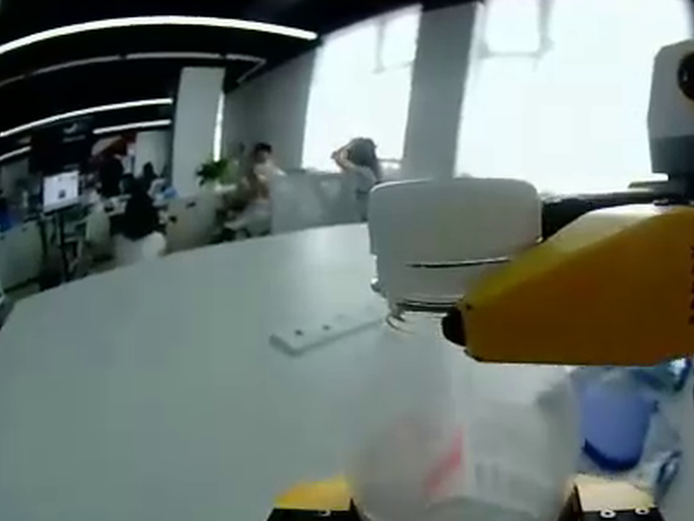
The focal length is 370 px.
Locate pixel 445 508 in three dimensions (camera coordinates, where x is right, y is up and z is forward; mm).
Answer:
(18, -52, 62)

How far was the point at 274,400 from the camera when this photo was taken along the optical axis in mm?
291

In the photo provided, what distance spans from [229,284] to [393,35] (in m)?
3.52

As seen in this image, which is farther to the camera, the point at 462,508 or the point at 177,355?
the point at 177,355

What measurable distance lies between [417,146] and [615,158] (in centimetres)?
168.2

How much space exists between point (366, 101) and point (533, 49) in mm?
1771

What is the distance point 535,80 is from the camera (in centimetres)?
225.4

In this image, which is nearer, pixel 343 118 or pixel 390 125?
pixel 390 125

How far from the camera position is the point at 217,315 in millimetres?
468

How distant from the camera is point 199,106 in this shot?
192.83 inches

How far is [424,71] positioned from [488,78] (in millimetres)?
643

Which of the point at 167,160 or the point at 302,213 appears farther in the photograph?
the point at 167,160

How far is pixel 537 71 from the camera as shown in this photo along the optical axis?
2227mm

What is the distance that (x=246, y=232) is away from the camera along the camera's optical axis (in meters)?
2.23

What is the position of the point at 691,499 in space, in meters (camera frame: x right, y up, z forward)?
(0.226, -0.161, 0.125)

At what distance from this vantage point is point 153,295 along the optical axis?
1.835 ft

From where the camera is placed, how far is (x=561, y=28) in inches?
79.10

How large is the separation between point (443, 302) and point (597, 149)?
8.515ft

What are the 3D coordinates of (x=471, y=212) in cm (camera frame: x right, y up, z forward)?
(2.2, 0.9, 6.3)

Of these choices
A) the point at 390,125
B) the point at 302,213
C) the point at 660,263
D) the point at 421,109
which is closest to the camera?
the point at 660,263

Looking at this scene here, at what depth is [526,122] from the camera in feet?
7.73

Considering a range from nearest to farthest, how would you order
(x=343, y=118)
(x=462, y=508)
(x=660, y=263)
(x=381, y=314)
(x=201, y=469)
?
(x=660, y=263), (x=462, y=508), (x=201, y=469), (x=381, y=314), (x=343, y=118)

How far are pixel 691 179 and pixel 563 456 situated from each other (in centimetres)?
11.7
